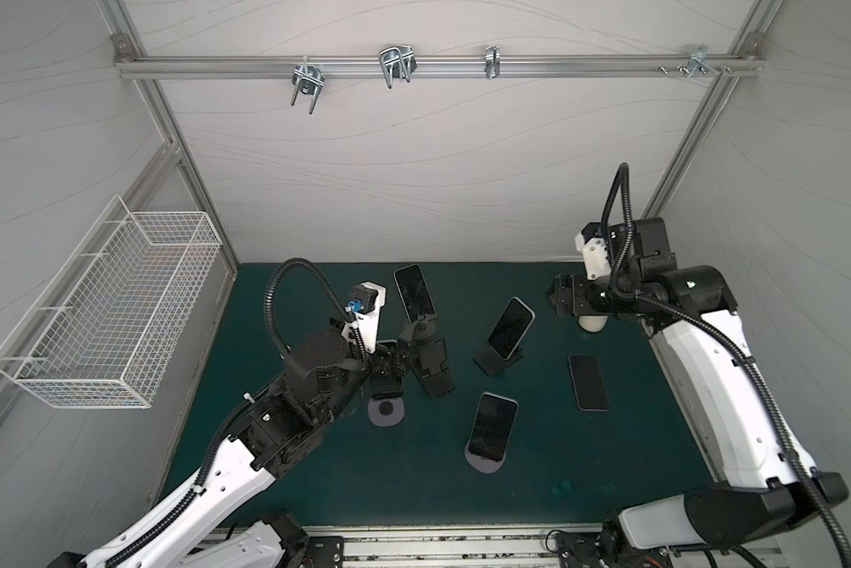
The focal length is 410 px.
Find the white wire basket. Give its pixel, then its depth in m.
(105, 327), 0.696 m
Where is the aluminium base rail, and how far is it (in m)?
(516, 558), 0.769 m
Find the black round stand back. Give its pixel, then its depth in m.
(422, 332), 1.092 m
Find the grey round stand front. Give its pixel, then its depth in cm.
(488, 466), 85.4 cm
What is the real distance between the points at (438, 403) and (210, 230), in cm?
60.2
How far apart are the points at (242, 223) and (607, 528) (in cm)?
110.9
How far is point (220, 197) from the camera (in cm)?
108.0
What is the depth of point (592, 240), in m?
0.646
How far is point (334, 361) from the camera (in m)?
0.464
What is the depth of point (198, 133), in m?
0.947
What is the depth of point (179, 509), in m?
0.424
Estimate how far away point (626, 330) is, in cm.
109.1
